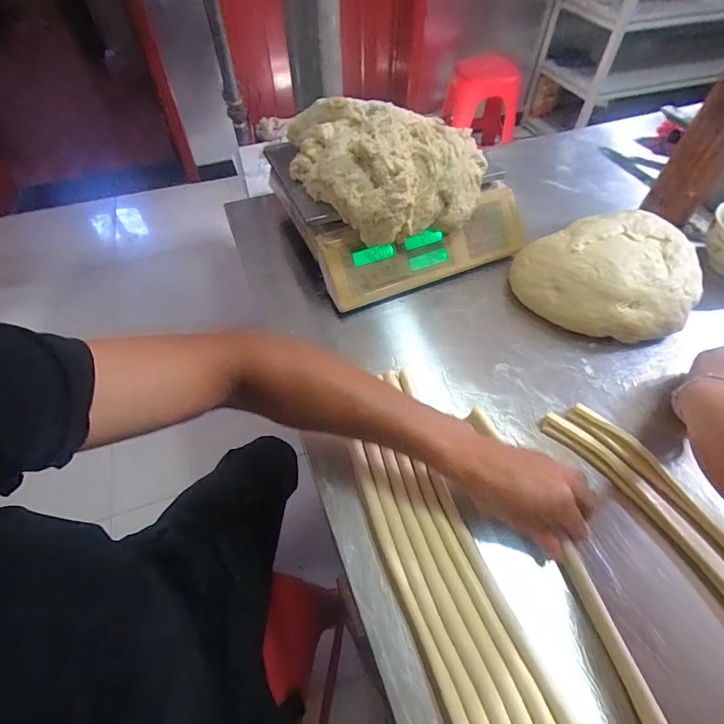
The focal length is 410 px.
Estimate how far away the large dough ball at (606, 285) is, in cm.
60.3
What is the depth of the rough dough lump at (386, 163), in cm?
60.9
